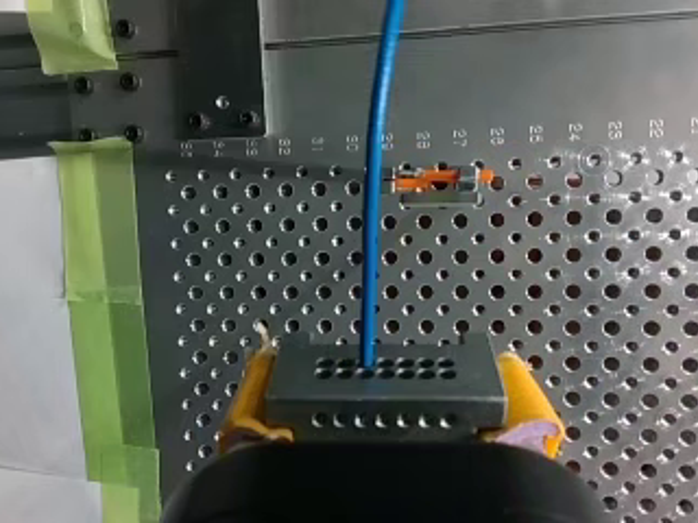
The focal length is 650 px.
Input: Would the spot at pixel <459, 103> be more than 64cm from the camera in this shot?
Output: No
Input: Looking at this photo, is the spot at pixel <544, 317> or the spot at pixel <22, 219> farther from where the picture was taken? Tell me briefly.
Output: The spot at pixel <22, 219> is more distant.
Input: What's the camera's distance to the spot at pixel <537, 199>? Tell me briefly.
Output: About 35.2cm from the camera.
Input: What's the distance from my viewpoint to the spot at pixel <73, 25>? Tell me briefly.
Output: Somewhere near 39.4cm.
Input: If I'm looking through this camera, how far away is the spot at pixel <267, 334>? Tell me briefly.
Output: 39.1cm.
